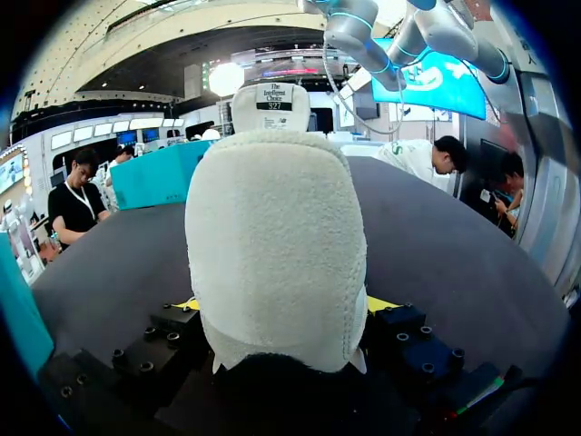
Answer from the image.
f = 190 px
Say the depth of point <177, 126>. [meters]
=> 5.864 m
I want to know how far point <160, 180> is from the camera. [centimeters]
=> 38.0 cm
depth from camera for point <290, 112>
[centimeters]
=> 15.4 cm
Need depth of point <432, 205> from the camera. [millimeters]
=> 303 mm
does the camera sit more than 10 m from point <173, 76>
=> no
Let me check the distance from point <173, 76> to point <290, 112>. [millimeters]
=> 7684 mm
